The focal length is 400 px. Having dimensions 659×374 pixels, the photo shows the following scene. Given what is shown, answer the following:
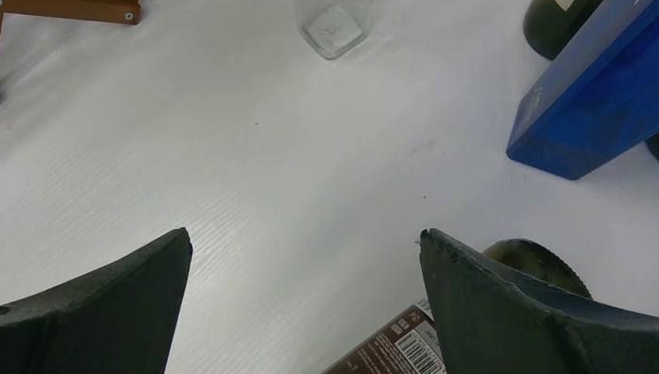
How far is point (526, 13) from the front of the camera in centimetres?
37.0

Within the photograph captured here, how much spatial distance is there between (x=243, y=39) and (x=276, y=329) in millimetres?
261

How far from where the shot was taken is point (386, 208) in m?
0.320

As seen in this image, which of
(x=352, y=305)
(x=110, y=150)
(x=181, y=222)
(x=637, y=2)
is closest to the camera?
(x=637, y=2)

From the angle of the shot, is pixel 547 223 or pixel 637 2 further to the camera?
pixel 547 223

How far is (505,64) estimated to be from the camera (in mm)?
363

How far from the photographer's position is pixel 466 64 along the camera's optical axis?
364 mm

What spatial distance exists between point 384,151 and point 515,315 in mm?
259

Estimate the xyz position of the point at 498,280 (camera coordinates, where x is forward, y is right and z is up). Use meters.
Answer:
(0.096, 0.039, -0.022)

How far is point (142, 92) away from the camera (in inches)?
14.14

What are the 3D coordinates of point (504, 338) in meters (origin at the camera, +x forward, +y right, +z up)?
(0.087, 0.037, -0.032)

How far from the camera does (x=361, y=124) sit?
0.345m

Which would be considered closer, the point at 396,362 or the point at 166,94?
the point at 396,362

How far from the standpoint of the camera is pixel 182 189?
32.7 centimetres

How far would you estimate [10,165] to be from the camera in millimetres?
337

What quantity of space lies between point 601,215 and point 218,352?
0.998 feet

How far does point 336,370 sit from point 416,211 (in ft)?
0.452

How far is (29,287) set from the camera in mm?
302

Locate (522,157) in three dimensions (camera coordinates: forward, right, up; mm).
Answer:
(323, 150, 23)

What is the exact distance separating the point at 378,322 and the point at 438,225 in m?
0.086

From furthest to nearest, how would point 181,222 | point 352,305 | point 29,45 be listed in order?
point 29,45 > point 181,222 > point 352,305

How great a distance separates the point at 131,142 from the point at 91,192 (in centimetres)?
5.3

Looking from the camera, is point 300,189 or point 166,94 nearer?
point 300,189
